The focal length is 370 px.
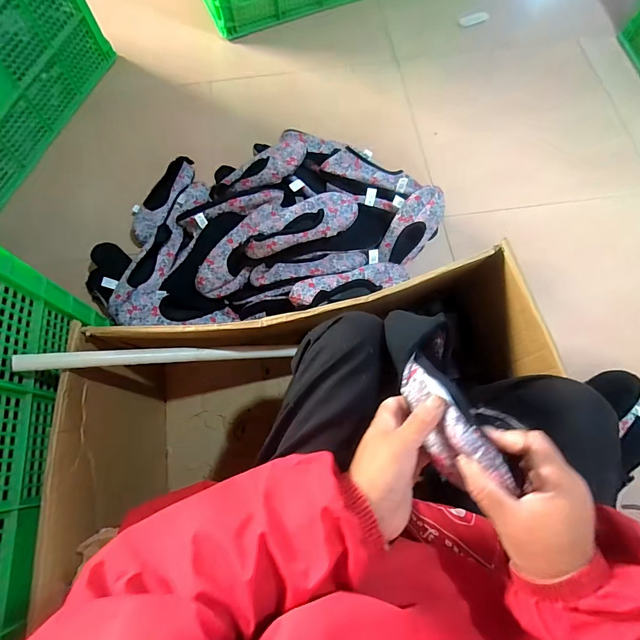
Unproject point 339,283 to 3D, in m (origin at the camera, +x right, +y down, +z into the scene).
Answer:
(0.040, -0.076, 0.778)

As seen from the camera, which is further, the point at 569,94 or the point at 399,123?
the point at 399,123

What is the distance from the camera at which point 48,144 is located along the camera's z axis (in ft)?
3.654

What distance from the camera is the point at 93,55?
3.807 ft

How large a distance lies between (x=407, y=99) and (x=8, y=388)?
4.108 ft

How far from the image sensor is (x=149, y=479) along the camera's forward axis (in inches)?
28.86

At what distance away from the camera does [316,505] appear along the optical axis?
293mm

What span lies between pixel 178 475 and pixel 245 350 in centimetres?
32.0

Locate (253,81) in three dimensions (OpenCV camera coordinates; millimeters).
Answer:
(-221, -787, 1235)

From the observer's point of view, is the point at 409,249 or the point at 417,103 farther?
the point at 417,103

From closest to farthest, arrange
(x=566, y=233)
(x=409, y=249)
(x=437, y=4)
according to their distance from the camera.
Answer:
(x=409, y=249) < (x=566, y=233) < (x=437, y=4)

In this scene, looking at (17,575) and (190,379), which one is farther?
(190,379)

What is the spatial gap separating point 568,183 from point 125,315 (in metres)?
1.106

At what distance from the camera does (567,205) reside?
957 mm

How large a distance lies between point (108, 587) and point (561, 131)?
4.128 ft

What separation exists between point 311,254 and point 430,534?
2.054 feet

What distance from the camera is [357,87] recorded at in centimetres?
122.1

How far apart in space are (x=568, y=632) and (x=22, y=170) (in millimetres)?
1441

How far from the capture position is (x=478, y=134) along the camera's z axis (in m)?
1.068

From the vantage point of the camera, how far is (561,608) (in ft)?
0.868

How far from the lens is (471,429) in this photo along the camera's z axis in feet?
1.007

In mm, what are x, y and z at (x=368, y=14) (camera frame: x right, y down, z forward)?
(168, -1057, 1295)

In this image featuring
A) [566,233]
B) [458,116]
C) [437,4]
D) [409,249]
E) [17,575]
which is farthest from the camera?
[437,4]
